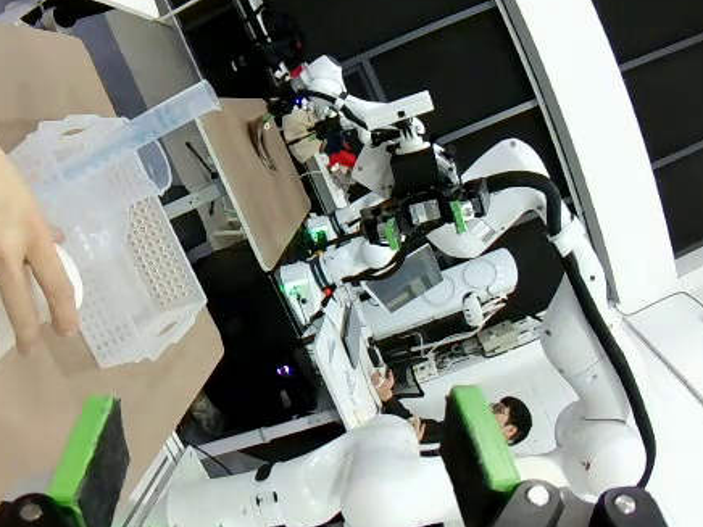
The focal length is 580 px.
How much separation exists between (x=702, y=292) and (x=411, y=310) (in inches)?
108.94

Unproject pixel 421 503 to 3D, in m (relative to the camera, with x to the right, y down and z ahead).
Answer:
(0.096, 0.311, 0.713)

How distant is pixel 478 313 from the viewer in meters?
2.935

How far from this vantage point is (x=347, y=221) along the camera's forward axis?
2.845 metres

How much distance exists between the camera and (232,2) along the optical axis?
13.792 ft

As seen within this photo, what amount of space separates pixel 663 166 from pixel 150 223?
185.36 inches

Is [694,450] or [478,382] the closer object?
[694,450]

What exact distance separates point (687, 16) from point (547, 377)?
123.99 inches

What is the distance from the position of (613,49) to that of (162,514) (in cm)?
455.9

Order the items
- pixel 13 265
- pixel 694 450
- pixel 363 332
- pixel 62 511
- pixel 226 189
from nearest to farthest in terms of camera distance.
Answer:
pixel 62 511 → pixel 13 265 → pixel 226 189 → pixel 363 332 → pixel 694 450

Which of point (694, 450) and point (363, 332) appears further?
point (694, 450)

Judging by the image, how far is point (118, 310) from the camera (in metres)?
0.684

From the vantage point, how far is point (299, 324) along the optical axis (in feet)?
6.305

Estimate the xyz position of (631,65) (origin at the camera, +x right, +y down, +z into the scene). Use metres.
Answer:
(2.281, -1.548, 4.138)

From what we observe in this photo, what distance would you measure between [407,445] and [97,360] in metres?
0.440

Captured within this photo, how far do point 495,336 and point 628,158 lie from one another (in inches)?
71.20

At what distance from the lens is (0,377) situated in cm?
45.4

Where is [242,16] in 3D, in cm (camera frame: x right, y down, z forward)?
(-76.2, -179.3, 392.2)

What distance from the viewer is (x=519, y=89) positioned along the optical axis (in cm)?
434.7

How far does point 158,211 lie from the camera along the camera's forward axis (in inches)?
30.92

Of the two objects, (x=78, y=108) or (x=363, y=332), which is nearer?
(x=78, y=108)

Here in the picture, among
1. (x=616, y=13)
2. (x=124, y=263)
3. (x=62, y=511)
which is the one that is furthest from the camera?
(x=616, y=13)

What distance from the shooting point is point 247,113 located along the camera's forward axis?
2270mm
